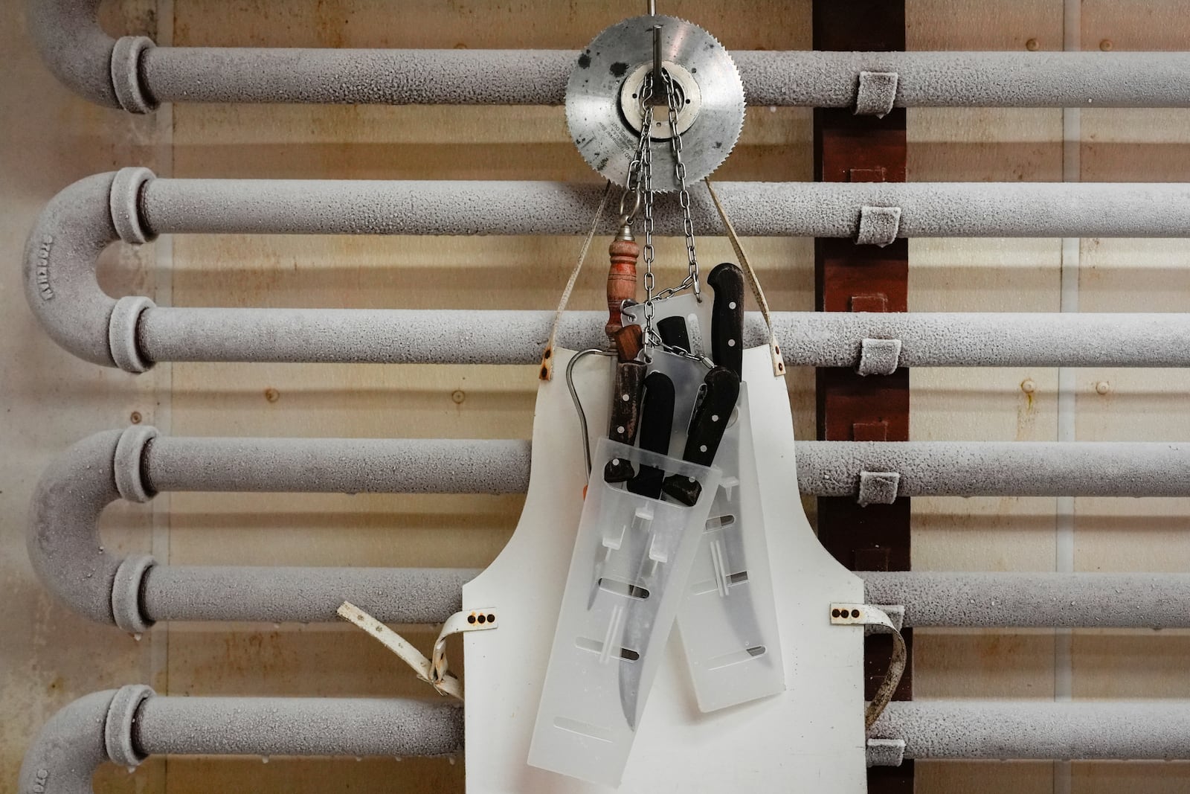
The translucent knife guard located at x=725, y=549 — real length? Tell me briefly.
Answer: The estimate for the length of the translucent knife guard located at x=725, y=549 is 43.0cm.
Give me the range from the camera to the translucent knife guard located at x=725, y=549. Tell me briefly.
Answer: From the viewpoint of this photo, the translucent knife guard located at x=725, y=549 is 101.8cm away.
